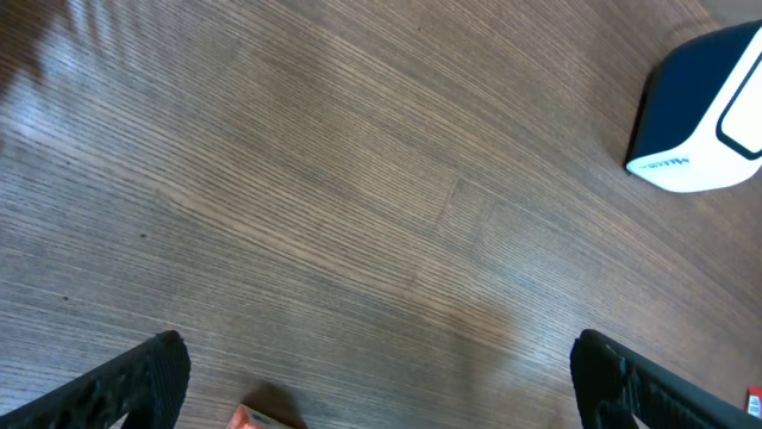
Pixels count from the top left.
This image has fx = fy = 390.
[INFO] fingertip approach offset of the white barcode scanner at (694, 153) (inches): 8
[INFO] the white barcode scanner horizontal side vs hand: right
